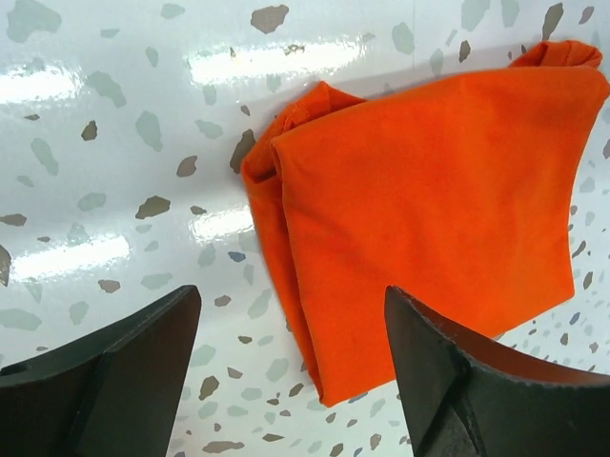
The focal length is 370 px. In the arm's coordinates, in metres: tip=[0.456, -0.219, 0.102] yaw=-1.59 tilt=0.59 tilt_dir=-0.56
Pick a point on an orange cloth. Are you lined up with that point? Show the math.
Orange cloth: pixel (431, 189)
Spot straight below the gripper: (248, 225)
Gap right in the picture: about 0.106 m
Gap up in the picture: about 0.023 m
Picture right, in the arm's axes = (cos(yaw), sin(yaw)) = (cos(-1.59), sin(-1.59)) = (-0.019, -1.000)
Picture up, in the arm's axes = (-sin(yaw), cos(yaw)) = (1.000, -0.019)
Move = gap right * picture right + gap up * picture up = 0.106 * (-0.019, -1.000) + 0.023 * (1.000, -0.019) = (0.021, -0.106) m
Target = tip + move = (0.456, -0.219) + (0.021, -0.106) = (0.477, -0.325) m
Length of the move = sqrt(0.021^2 + (-0.106)^2) = 0.108 m
Lined up (within 0.02 m)? 0.108 >= 0.02, so no
